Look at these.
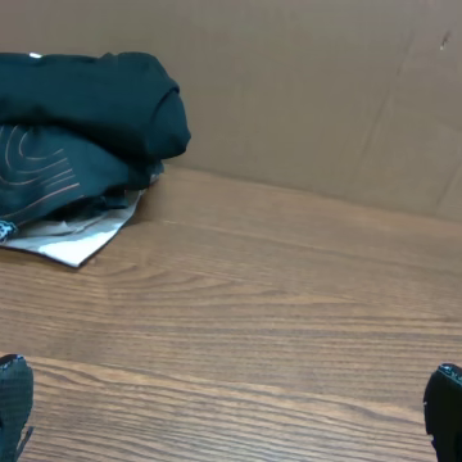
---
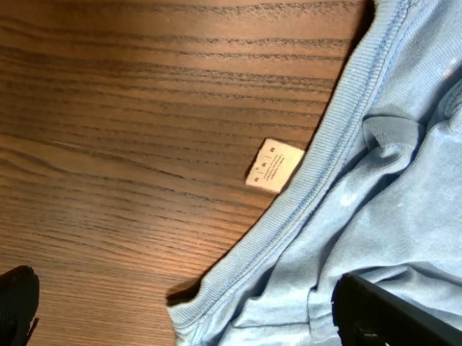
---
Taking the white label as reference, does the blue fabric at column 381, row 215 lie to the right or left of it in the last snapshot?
right
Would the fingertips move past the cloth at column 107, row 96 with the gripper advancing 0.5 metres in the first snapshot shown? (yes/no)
yes
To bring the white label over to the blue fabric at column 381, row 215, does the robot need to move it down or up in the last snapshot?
down
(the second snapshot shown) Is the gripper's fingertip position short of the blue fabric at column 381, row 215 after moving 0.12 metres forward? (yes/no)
no
